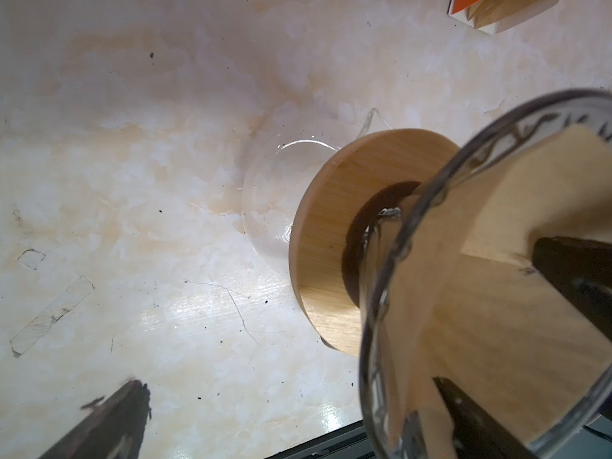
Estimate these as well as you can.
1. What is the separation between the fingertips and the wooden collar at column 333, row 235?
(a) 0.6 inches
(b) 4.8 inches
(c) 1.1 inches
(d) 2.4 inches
(d) 2.4 inches
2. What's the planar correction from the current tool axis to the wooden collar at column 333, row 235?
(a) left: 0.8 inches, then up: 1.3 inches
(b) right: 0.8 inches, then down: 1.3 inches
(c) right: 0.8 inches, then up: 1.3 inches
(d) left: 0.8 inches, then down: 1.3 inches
(c) right: 0.8 inches, then up: 1.3 inches
